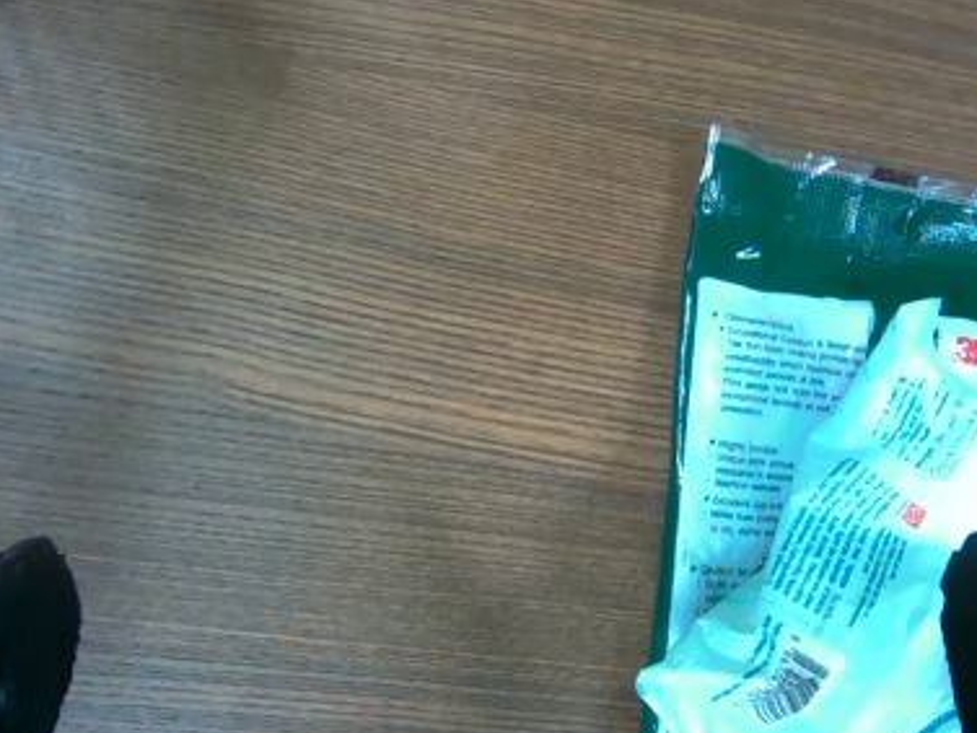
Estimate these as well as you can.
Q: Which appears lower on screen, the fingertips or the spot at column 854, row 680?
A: In the photo, the spot at column 854, row 680 appears lower than the fingertips.
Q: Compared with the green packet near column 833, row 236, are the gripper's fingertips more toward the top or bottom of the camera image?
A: The gripper's fingertips are closer to the bottom edge than the green packet near column 833, row 236.
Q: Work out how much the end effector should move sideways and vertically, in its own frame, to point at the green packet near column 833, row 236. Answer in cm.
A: To line the gripper up with the green packet near column 833, row 236 in its own frame, it should move 9.3 centimeters to the right and 2.3 centimeters down.
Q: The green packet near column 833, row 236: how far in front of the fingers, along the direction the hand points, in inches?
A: Still 6.2 inches.
